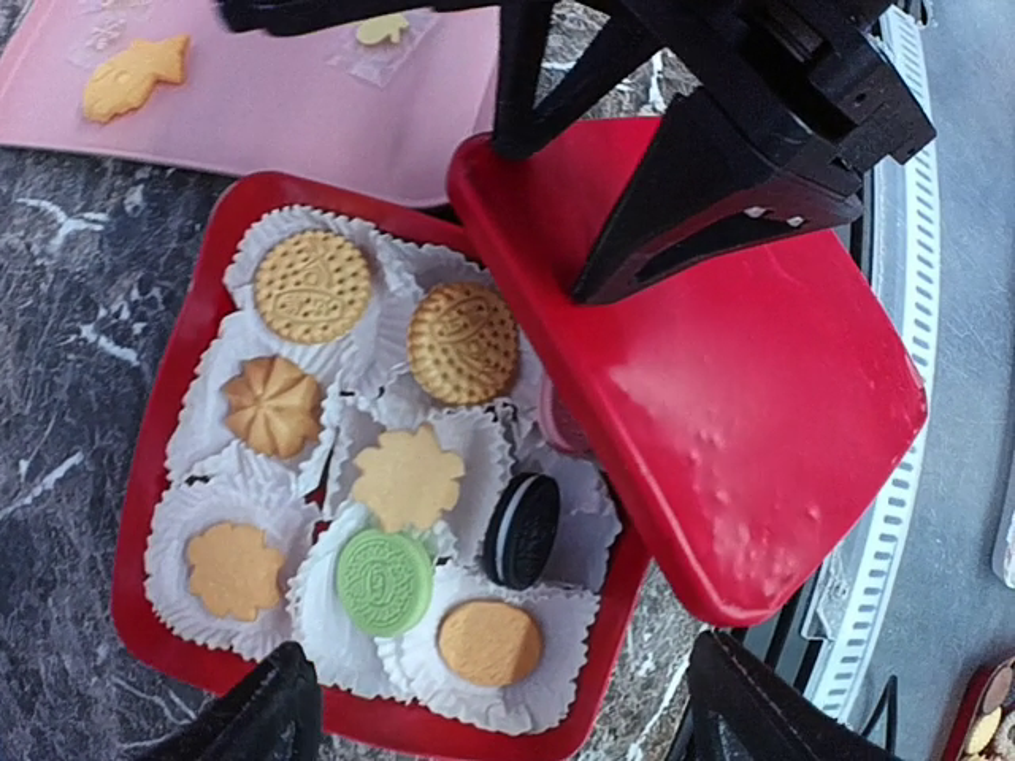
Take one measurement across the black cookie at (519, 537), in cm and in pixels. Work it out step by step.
Real span ~ 4.3 cm
Edges: (504, 585), (541, 474)
Span in the image = sqrt((541 - 504)**2 + (585 - 474)**2) = 117 px
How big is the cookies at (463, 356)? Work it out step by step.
Real span ~ 4.6 cm
Edges: (463, 282), (463, 405)
Span in the image = 405 - 282 = 123 px
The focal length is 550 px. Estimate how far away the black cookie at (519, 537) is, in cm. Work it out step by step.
Distance from the camera = focal length * real span / span in the image = 550 * 4.3 / 117 = 20.2 cm
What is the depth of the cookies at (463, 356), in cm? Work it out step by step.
Distance from the camera = focal length * real span / span in the image = 550 * 4.6 / 123 = 20.6 cm
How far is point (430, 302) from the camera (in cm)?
19.7
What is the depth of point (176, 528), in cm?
19.1
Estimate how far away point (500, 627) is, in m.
0.215
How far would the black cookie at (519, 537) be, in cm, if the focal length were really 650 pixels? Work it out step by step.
Distance from the camera = focal length * real span / span in the image = 650 * 4.3 / 117 = 23.9 cm
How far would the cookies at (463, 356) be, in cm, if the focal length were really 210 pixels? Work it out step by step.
Distance from the camera = focal length * real span / span in the image = 210 * 4.6 / 123 = 7.9 cm
